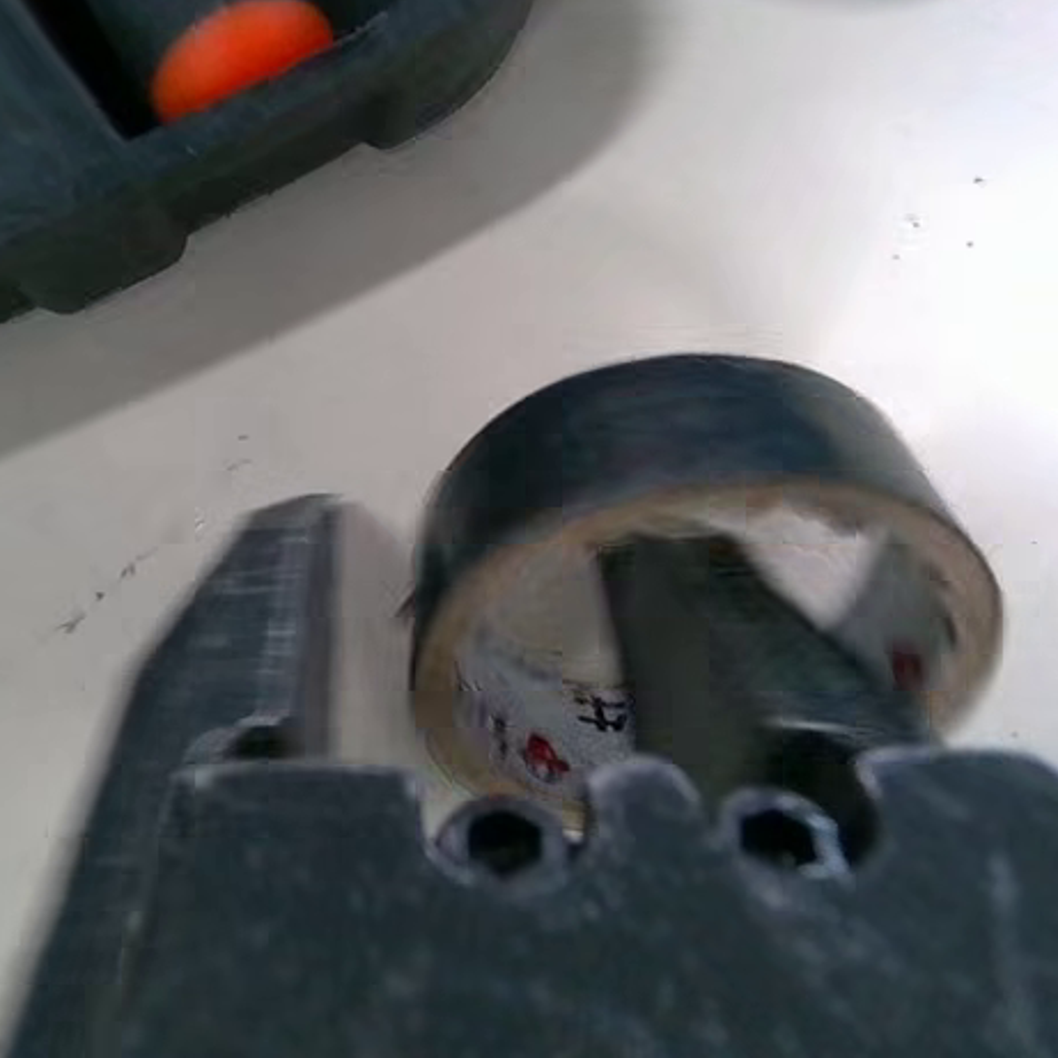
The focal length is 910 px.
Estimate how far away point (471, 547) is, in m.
0.09
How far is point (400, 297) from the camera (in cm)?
12.7
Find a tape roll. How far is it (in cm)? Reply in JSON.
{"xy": [590, 455], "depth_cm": 8.5}
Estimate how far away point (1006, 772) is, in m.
0.06
